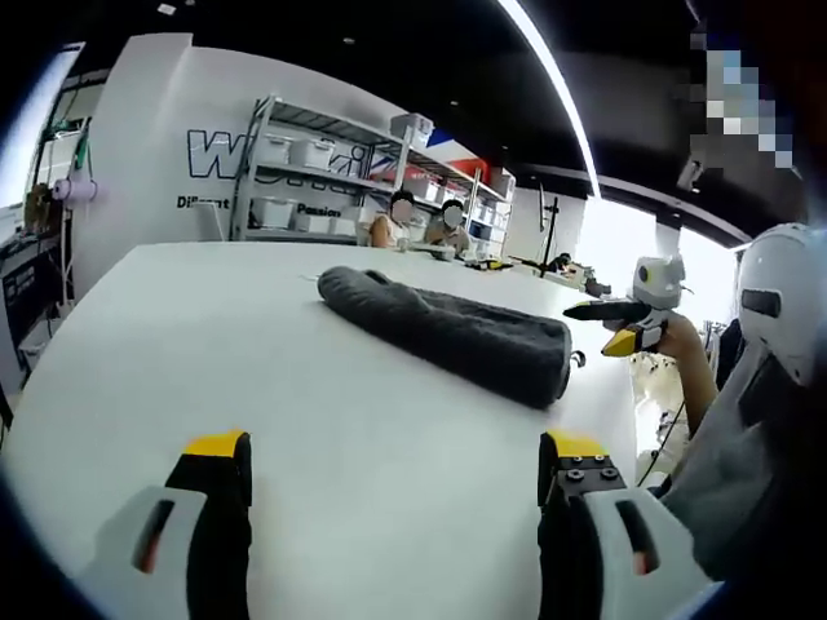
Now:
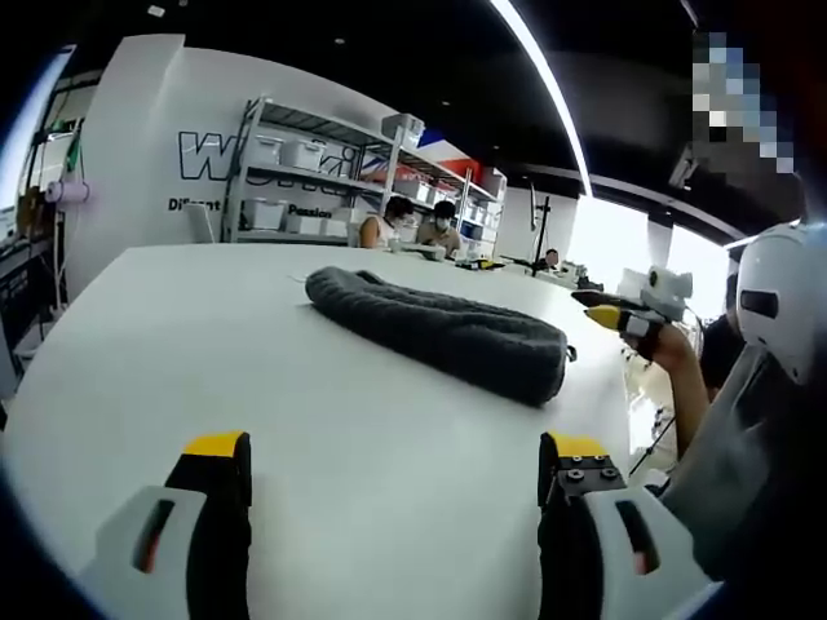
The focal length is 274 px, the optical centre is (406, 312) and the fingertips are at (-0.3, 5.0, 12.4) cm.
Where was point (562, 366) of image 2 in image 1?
[567, 369]
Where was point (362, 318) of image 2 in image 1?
[371, 317]
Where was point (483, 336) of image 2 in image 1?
[489, 337]
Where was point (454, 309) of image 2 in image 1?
[460, 310]
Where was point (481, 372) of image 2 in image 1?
[487, 374]
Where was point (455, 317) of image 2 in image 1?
[461, 317]
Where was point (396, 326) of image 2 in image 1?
[403, 325]
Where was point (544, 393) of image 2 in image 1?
[549, 395]
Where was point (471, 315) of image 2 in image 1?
[477, 316]
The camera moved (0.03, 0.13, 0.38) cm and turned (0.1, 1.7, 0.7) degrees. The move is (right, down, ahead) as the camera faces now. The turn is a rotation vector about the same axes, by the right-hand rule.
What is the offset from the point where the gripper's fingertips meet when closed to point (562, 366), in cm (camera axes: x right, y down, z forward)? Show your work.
Match in image 1: (567, 369)
Lens distortion: too large to triangulate
Depth by eye ~ 22.5 cm
Right of the camera ~ 14.8 cm
Down from the camera ~ 5.1 cm
From the fingertips = (right, down, depth) - fingertips = (14.8, 5.1, 22.5) - (-0.3, 5.0, 12.4) = (15.1, 0.1, 10.1) cm
Between the fingers? no
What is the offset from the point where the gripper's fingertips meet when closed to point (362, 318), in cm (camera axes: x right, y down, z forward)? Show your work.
Match in image 1: (371, 317)
Lens distortion: small
With the camera's turn undone = (371, 317) rotated by (-0.1, -1.7, -0.7) degrees = (363, 318)
Disparity in x = 363 - 362 = 1 px, too small to triangulate
Depth by eye ~ 31.6 cm
Right of the camera = (x - centre x) * depth / focal length = (362 - 406) * 31.6 / 274 = -5.1 cm
Down from the camera = (y - centre y) * depth / focal length = (318 - 312) * 31.6 / 274 = 0.7 cm
From the fingertips = (right, down, depth) - fingertips = (-5.1, 0.7, 31.6) - (-0.3, 5.0, 12.4) = (-4.8, -4.3, 19.2) cm
Between the fingers? no
